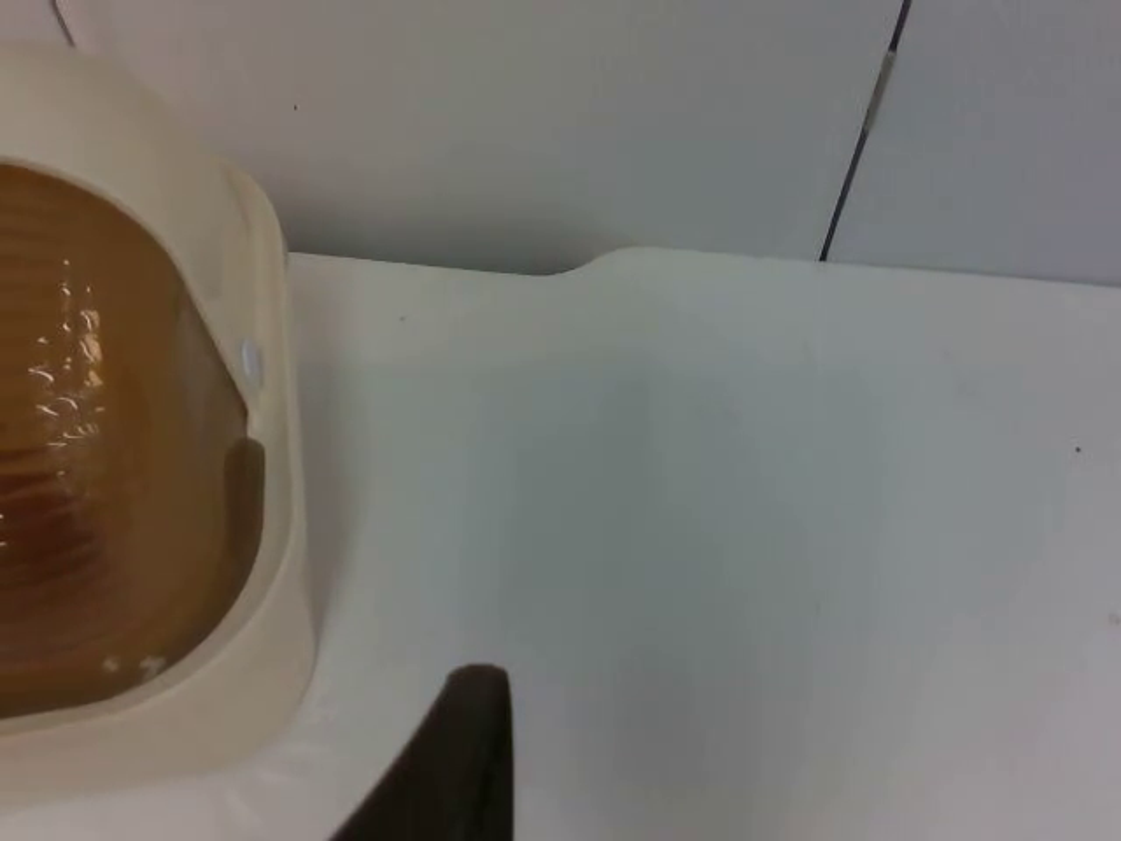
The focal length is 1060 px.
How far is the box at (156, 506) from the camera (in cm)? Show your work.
Physical size ≈ 25.7 cm
Edge pixels: (156, 100), (156, 777)
Apparent size = 777 - 100 = 677 px
Distance from the camera = focal length * physical size / apparent size = 1060 * 25.7 / 677 = 40.2 cm
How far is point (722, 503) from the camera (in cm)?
53.3
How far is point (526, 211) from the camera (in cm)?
60.6
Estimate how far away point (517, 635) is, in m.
0.496
